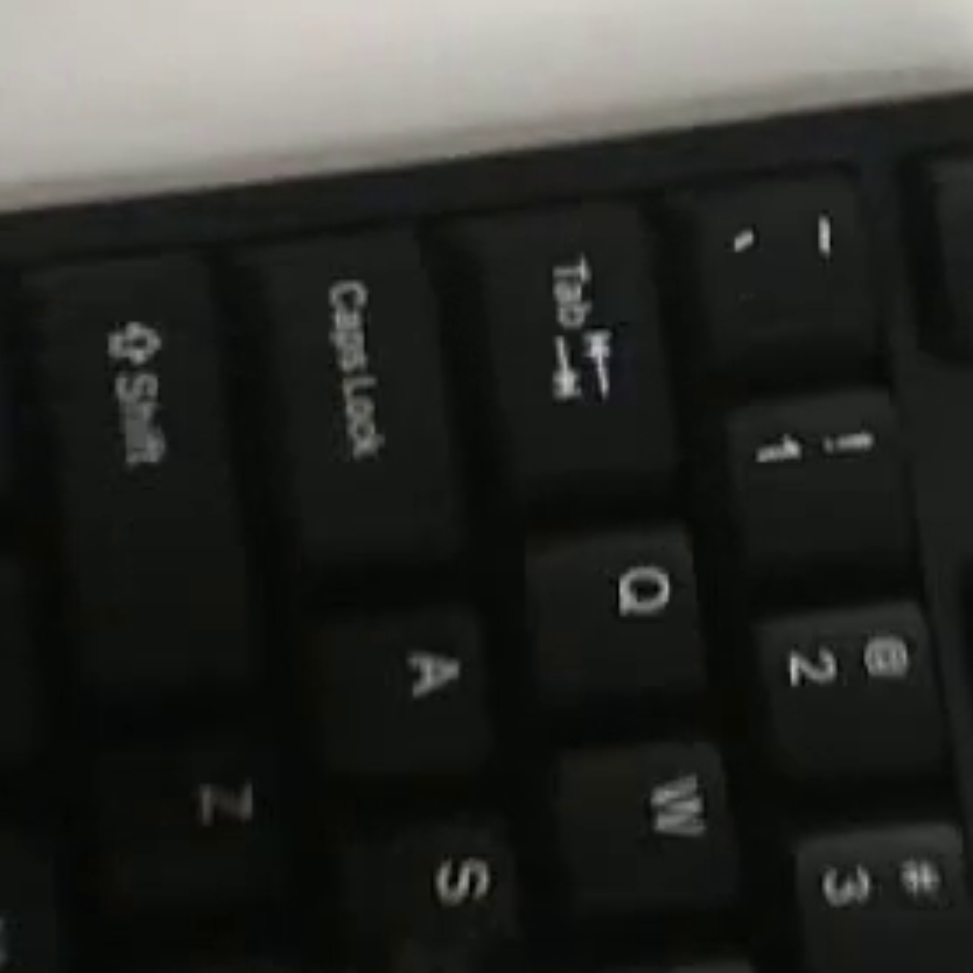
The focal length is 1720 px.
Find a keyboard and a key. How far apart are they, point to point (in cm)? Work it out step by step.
Keyboard: pixel (687, 558), depth ≈ 14.7 cm
Key: pixel (152, 551), depth ≈ 14.7 cm
Difference in the image plane ≈ 4.6 cm
Depth difference = 14.7 − 14.7 = 0.0 cm
Straight-line distance = √(difference in the image plane² + depth difference²) = √(4.6² + 0.0²) = 4.6 cm
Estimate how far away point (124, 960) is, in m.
0.14
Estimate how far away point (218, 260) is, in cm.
15.0
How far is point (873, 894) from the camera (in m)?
0.14
